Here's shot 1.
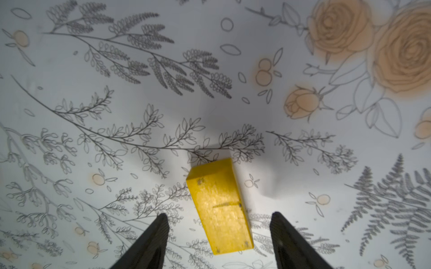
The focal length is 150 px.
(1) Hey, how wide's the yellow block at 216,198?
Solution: 30 mm wide.
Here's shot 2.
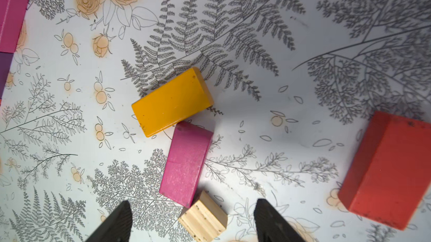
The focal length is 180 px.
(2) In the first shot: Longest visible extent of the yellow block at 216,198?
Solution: 60 mm.
